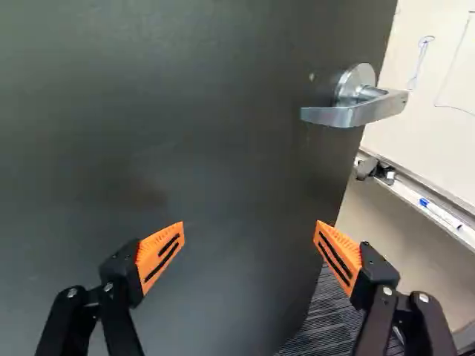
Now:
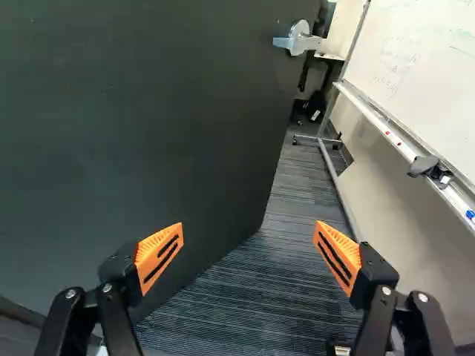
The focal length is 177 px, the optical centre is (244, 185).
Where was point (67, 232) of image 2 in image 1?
out of view
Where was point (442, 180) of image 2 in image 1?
[388, 176]
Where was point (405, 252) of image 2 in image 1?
[385, 249]
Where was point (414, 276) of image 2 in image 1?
[402, 271]
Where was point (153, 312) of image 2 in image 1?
out of view
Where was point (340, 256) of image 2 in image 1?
on the gripper
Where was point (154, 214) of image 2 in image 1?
hidden
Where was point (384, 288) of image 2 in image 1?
on the gripper
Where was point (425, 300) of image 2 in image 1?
on the gripper
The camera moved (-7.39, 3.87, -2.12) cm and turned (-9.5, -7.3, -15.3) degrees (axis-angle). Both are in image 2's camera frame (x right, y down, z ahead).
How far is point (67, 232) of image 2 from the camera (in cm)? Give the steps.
Match in image 1: out of view, so can't triangulate
Depth ≈ 34.9 cm
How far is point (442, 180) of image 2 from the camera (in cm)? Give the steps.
Match in image 1: (388, 176)
Lens distortion: too large to triangulate
Depth ≈ 60.2 cm
